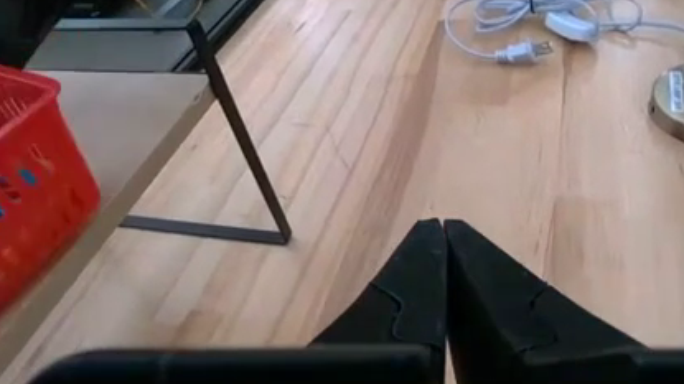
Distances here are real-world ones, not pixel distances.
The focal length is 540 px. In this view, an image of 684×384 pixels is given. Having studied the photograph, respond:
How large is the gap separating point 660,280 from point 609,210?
62 mm

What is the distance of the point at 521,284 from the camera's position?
0.074 metres

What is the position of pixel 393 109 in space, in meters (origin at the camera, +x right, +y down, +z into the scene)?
(0.048, -0.076, 0.488)

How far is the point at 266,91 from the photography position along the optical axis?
556 mm

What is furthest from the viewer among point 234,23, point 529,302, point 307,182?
point 234,23

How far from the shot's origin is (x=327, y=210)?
0.418 m

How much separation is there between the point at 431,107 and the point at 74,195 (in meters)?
0.323

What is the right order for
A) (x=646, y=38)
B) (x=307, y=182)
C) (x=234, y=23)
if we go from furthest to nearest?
(x=234, y=23), (x=646, y=38), (x=307, y=182)

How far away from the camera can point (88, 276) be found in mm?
426

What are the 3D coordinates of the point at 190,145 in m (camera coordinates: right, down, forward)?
(-0.141, -0.044, 0.516)

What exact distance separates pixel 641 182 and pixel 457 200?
0.440 ft

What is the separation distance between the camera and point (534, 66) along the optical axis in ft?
1.607

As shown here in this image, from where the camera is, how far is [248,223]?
427 mm

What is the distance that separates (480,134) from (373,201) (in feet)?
0.363

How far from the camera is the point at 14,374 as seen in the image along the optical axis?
376 millimetres

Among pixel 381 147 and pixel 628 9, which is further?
pixel 628 9

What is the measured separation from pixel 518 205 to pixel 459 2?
1.019 feet

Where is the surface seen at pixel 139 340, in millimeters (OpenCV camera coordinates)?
(-132, 97, 373)

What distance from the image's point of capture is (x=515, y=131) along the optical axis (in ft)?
1.420

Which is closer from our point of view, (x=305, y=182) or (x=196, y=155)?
(x=305, y=182)

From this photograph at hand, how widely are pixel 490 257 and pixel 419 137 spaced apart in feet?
1.237

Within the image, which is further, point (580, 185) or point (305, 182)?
point (305, 182)

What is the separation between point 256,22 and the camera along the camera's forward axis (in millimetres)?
676
